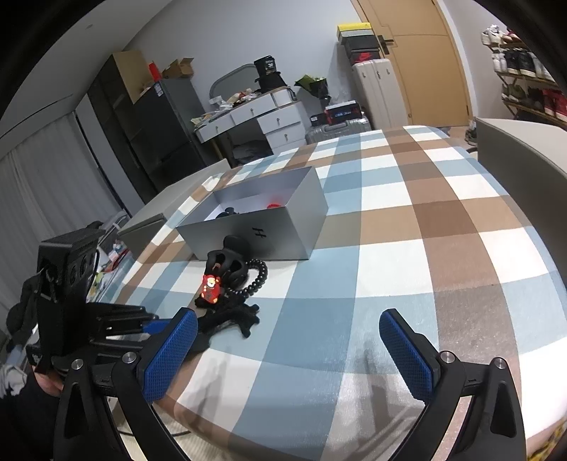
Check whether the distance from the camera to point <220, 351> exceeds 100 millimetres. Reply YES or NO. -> YES
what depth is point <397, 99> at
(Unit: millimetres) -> 1185 millimetres
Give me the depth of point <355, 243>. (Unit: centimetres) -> 21 centimetres
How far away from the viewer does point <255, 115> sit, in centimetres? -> 152 centimetres
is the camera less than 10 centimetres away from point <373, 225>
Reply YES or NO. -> NO
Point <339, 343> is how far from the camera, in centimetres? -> 14 centimetres
